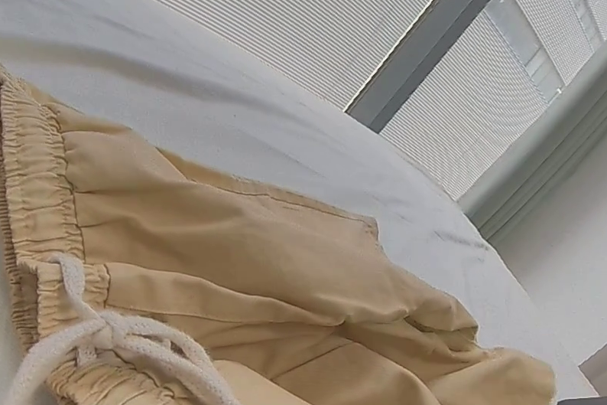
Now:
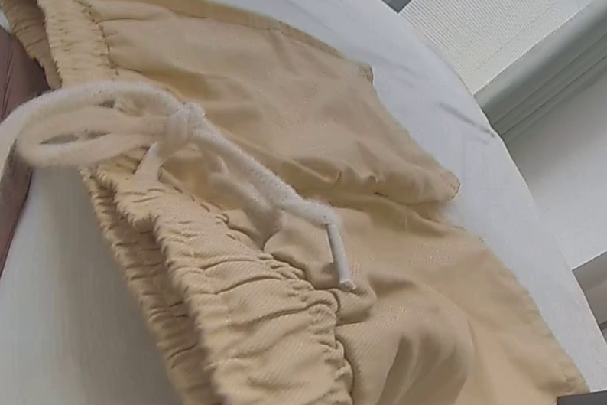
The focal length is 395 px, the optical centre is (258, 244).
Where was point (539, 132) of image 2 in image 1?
[526, 228]
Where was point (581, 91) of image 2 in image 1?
[562, 182]
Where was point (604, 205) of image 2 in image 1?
[602, 292]
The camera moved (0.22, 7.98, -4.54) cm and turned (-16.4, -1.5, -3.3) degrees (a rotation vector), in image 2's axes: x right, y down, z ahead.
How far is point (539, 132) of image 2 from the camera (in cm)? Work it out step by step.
Same point in image 1: (526, 228)
Lens distortion: too large to triangulate
Estimated depth ≈ 170.7 cm
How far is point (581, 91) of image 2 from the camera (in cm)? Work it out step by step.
Same point in image 1: (562, 182)
Lens distortion: too large to triangulate
Estimated depth ≈ 153.8 cm
